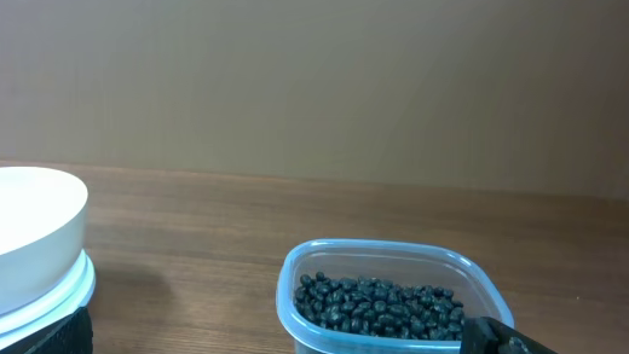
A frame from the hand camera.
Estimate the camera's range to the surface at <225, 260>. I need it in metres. 0.419 m
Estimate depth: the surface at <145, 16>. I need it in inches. 21.0 in
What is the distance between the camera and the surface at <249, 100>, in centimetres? 58.5 cm
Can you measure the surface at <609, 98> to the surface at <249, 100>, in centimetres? 51.5 cm
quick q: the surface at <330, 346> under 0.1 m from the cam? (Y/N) N
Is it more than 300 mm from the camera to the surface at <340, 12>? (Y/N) Y
